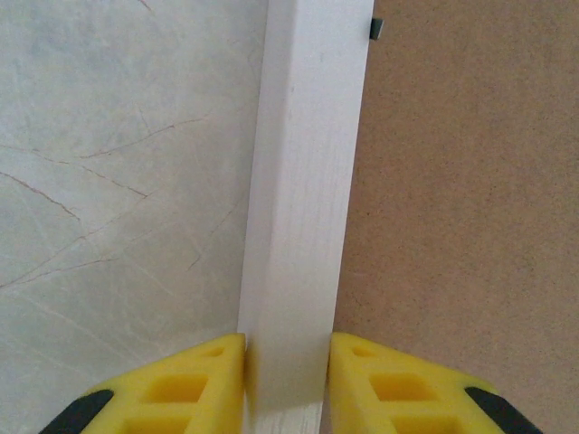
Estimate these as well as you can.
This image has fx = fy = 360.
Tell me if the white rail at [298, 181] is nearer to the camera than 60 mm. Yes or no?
No
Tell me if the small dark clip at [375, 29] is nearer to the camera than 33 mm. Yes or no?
No
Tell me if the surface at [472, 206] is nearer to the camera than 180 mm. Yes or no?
Yes
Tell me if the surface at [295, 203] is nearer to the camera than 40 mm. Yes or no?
No
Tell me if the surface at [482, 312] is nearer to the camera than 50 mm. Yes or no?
No
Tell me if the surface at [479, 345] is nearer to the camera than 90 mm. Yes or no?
No
